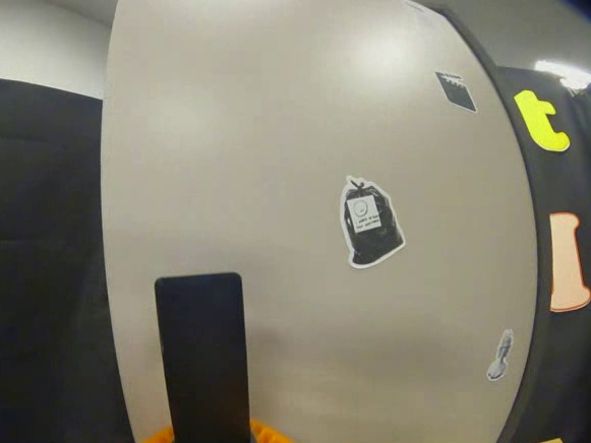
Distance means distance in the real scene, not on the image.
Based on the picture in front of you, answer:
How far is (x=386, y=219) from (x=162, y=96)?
159 mm

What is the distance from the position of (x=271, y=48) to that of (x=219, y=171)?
0.111 m

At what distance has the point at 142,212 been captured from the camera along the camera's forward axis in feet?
0.554

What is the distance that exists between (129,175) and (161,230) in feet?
0.147

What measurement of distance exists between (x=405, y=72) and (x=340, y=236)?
0.134 metres

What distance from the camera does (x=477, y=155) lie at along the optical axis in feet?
0.574

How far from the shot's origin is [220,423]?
0.096m

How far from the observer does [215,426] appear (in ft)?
0.311

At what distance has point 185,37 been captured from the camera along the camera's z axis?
0.198 metres

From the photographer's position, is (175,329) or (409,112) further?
(409,112)

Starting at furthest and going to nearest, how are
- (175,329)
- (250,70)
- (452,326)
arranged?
(250,70)
(452,326)
(175,329)

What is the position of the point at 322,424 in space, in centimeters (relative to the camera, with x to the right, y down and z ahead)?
(2.3, 12.8, 15.3)

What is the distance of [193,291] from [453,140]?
17.4 cm

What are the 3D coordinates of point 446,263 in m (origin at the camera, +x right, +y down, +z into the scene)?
(0.085, 0.022, 0.166)

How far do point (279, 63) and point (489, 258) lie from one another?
18.3 centimetres

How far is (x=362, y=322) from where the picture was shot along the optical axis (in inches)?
6.47

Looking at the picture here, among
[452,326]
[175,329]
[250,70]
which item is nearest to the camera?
[175,329]

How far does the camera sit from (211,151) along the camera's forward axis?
178mm

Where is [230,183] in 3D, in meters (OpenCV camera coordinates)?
(-0.035, -0.024, 0.175)

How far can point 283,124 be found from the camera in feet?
0.600

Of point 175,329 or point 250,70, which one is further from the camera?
point 250,70

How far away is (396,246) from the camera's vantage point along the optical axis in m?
0.171
